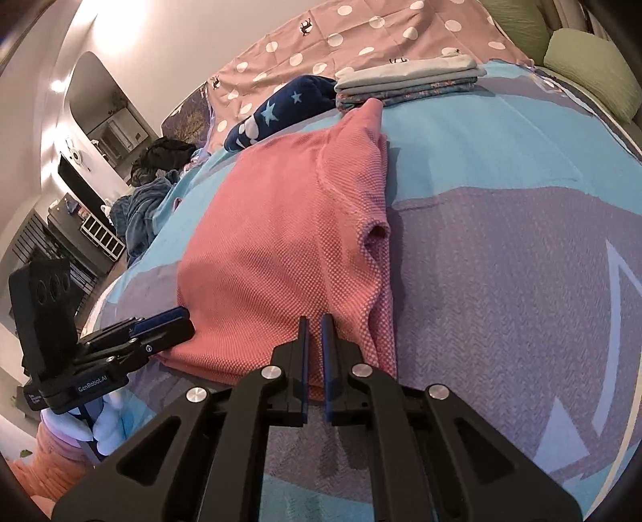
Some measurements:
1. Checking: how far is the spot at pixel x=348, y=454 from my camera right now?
about 8.1 cm
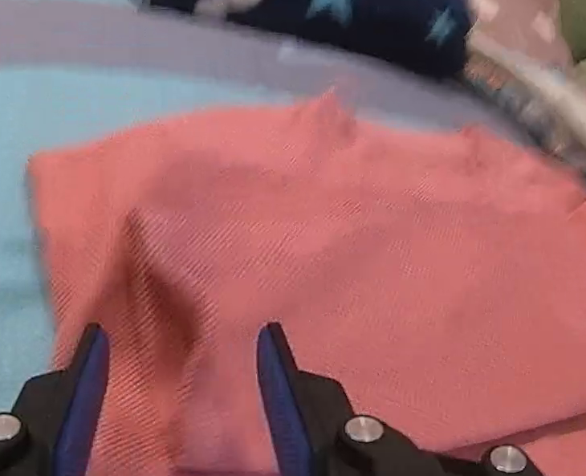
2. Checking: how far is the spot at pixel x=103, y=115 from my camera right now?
about 22.5 cm
